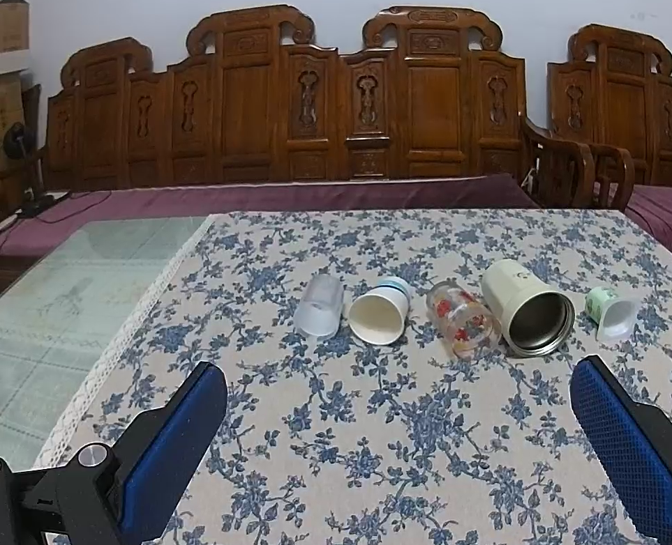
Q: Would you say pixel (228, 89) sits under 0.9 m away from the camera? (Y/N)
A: N
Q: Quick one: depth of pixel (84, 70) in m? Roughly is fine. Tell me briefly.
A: Estimated at 1.5 m.
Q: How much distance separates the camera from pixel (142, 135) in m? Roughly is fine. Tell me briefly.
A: Somewhere near 1.6 m.
